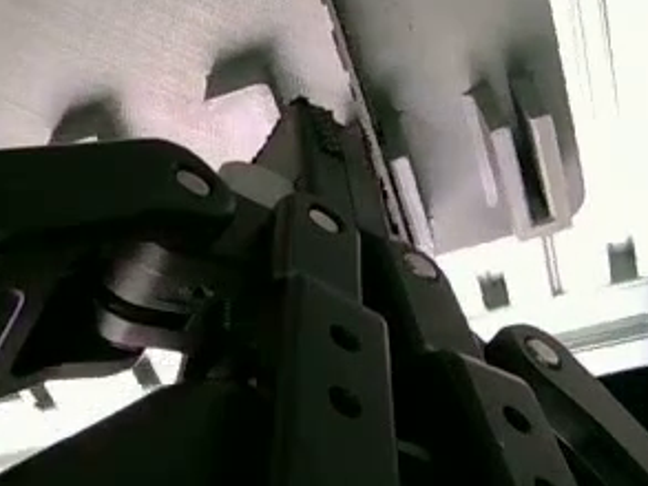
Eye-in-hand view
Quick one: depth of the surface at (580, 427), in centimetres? Roughly 11.9 centimetres from the viewpoint.
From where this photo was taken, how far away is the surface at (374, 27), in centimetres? Around 22.7 centimetres.
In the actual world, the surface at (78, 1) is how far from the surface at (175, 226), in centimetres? 13.3 centimetres or so.
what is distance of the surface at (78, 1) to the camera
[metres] The surface at (78, 1) sits about 0.219 metres away.
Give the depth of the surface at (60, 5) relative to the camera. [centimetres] 21.9 centimetres, roughly.
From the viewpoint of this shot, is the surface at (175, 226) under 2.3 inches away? No.
